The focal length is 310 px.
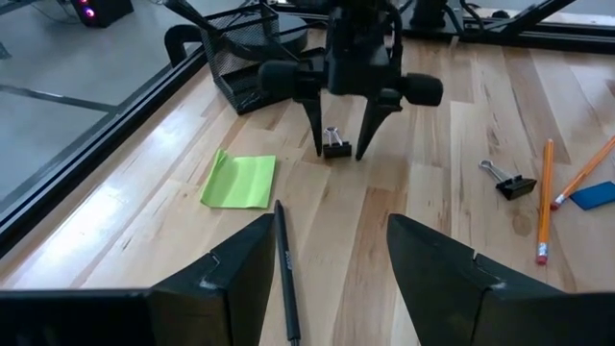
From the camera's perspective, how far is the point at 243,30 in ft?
1.482

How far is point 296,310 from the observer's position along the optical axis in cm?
25.4

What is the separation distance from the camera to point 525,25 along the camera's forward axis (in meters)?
0.535

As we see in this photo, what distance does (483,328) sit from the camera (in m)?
0.059

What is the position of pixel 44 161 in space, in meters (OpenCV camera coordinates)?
(-1.488, -0.076, 1.730)

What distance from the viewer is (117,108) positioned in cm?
205.7

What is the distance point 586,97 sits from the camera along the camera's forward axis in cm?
44.5

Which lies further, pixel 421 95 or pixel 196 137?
pixel 196 137

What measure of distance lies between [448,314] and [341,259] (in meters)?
0.221

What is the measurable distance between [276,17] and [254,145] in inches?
8.27

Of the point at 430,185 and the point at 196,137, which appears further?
the point at 196,137

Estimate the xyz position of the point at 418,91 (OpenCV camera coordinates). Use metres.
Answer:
(0.112, -0.086, 0.317)

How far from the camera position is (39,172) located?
65.66 inches

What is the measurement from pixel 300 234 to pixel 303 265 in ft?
0.111

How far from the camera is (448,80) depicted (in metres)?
0.489

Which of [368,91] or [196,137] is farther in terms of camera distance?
[196,137]

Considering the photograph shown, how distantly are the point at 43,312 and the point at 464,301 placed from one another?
69 mm

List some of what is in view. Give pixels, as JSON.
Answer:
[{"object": "black mesh organizer", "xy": [255, 67]}]
